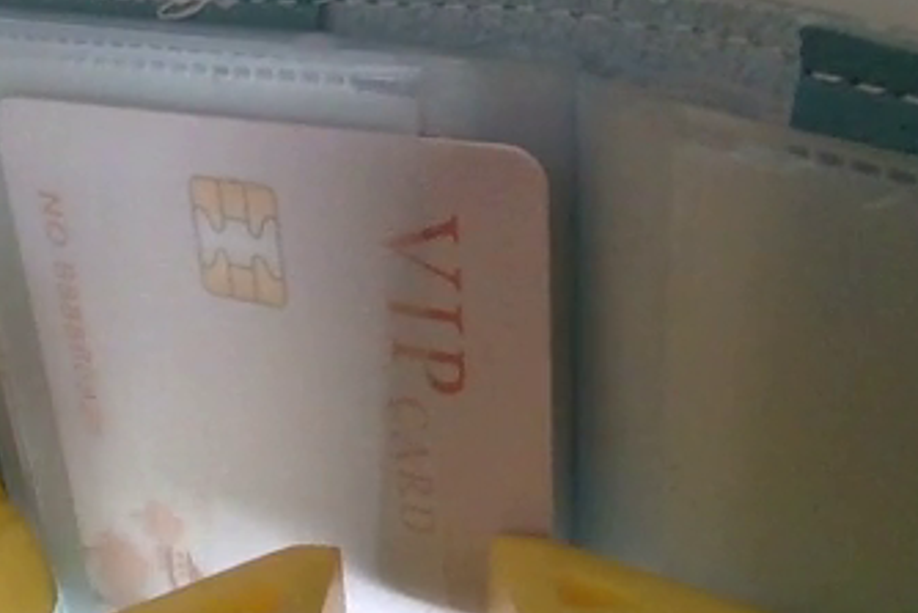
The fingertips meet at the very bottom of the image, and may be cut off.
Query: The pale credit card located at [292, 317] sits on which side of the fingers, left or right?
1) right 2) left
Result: 2
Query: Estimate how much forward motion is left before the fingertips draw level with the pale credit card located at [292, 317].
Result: 0.008 m.
